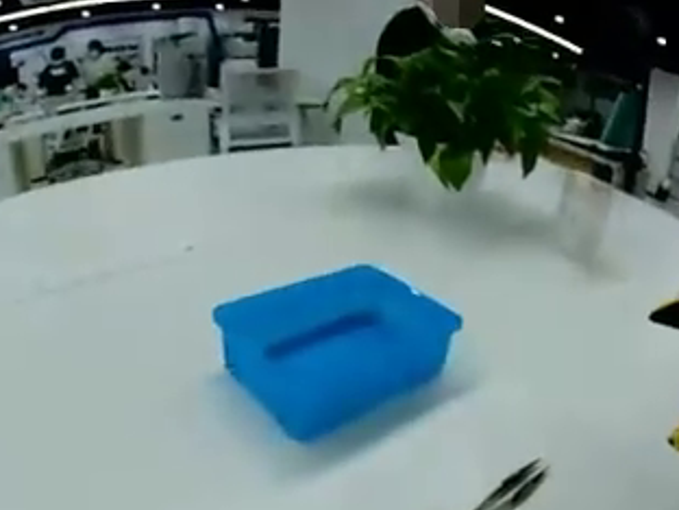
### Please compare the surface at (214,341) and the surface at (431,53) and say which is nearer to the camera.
The surface at (214,341).

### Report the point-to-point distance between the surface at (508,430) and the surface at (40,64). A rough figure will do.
556 centimetres.

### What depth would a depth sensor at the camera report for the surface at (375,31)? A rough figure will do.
297 centimetres.

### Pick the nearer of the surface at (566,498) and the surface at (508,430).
The surface at (566,498).

